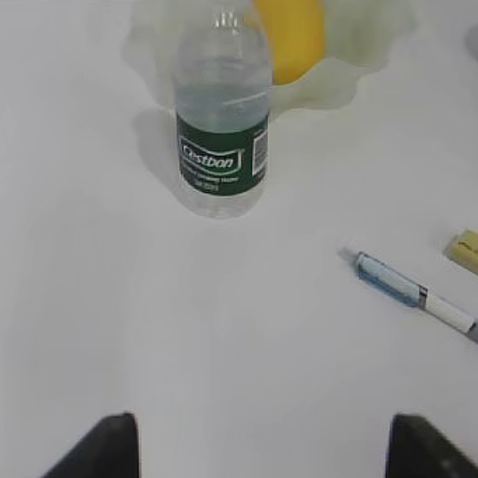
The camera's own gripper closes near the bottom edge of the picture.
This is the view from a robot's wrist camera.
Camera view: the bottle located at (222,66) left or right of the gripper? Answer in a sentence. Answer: The bottle located at (222,66) is positioned to the gripper's left.
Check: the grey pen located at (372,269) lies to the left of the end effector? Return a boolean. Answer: False
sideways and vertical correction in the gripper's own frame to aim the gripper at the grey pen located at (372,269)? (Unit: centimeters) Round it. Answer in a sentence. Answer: The in-plane displacement from the gripper axis to the grey pen located at (372,269) amounts to 8cm right and 8cm down.
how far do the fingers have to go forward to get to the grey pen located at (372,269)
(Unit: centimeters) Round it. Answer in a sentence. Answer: Projected onto the approach axis, the distance from the fingertips to the grey pen located at (372,269) comes to 31cm.
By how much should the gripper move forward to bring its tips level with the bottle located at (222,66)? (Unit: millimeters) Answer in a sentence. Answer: Along the gripper's pointing direction, the bottle located at (222,66) lies ahead of the fingertips by 301mm.
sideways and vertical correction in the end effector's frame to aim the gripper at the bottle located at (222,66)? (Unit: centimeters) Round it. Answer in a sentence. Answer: Aligning the claw with the bottle located at (222,66) in gripper coordinates takes 2cm left and 5cm up.
